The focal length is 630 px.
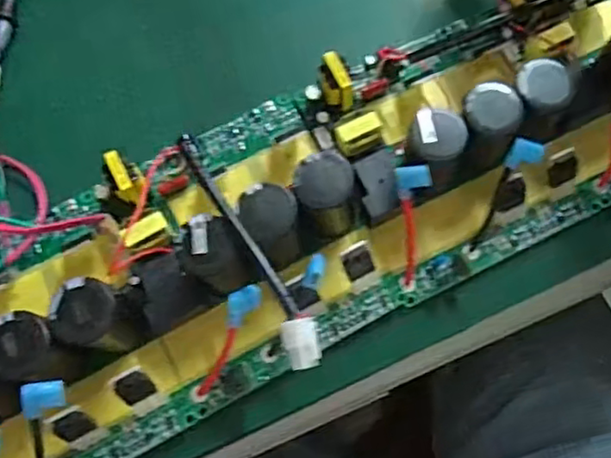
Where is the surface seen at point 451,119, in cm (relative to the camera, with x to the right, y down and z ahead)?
(7.1, -5.4, 30.2)

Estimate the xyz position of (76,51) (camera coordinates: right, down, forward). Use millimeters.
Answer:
(-150, -118, 424)

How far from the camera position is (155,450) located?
1.069 feet

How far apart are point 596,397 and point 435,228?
0.259 m

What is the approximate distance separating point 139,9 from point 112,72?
1.86 inches

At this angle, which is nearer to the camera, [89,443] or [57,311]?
[57,311]

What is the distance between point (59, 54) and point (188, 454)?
26.4cm

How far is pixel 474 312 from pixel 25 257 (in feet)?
0.799

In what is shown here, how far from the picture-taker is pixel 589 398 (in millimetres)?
494

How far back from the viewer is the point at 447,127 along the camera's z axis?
30.2 cm

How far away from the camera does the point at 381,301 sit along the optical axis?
1.087 ft

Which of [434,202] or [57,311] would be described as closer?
[57,311]

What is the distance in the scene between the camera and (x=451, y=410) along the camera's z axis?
0.577 metres

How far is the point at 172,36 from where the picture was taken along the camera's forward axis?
0.447 metres

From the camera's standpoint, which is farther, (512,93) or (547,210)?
(547,210)

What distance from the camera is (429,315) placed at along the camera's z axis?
34.1 centimetres

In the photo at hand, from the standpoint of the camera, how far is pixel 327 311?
332mm

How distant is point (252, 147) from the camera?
1.182ft

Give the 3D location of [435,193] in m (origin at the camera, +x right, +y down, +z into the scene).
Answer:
(0.070, -0.019, 0.334)

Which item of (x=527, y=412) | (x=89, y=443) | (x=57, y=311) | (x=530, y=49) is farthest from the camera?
(x=527, y=412)

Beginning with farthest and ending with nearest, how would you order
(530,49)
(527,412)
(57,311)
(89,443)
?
(527,412) → (530,49) → (89,443) → (57,311)

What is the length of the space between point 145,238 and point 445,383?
1.179 feet

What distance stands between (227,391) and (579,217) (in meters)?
0.210
